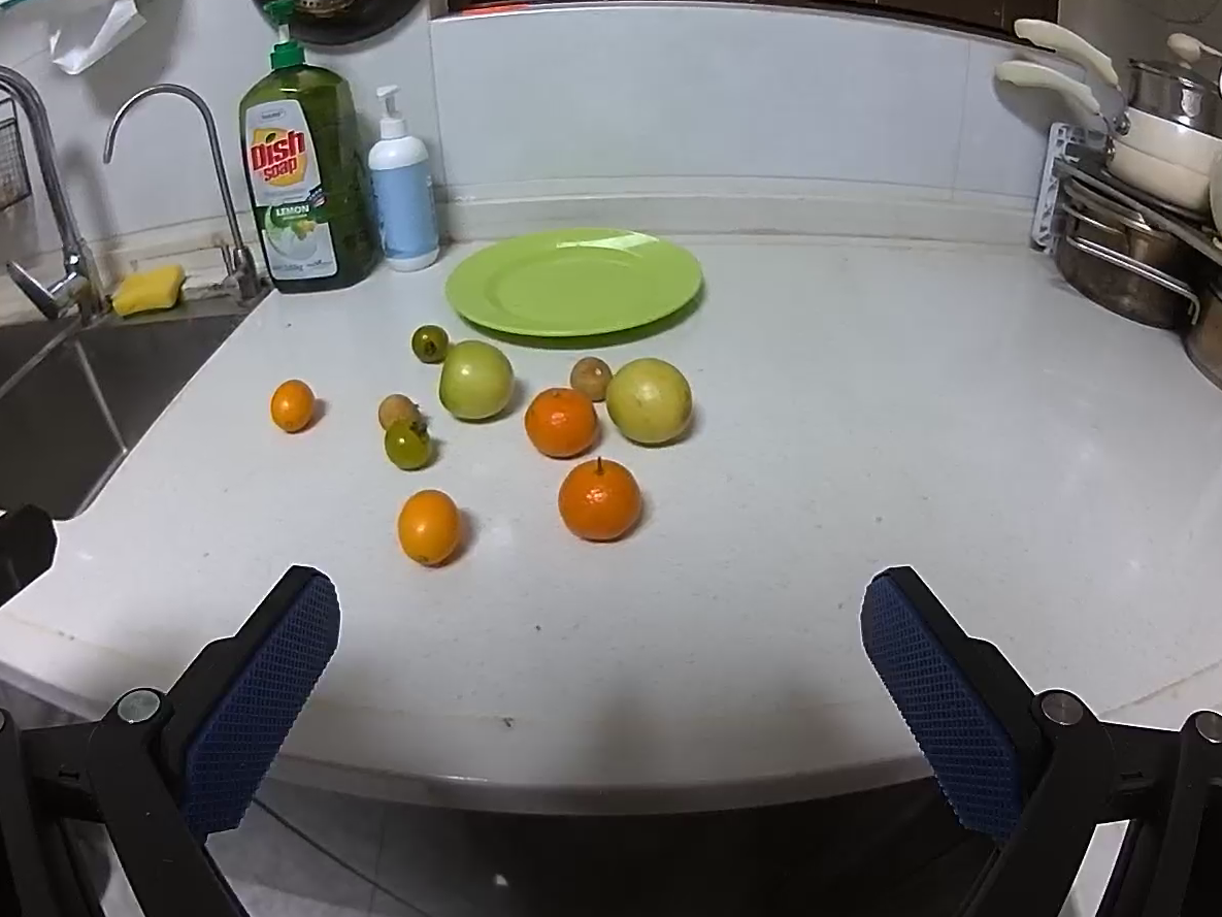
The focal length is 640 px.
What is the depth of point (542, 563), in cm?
30.4
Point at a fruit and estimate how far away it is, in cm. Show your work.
Location: (562, 422)
Edges: (524, 423), (599, 423)
Span in the image = 599 - 524 = 75 px
True span ≈ 4.3 cm
Depth = focal length * true span / span in the image = 640 * 4.3 / 75 = 36.7 cm
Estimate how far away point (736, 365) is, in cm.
45.1
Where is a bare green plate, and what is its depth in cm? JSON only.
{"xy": [574, 283], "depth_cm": 56.8}
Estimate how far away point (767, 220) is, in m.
0.67
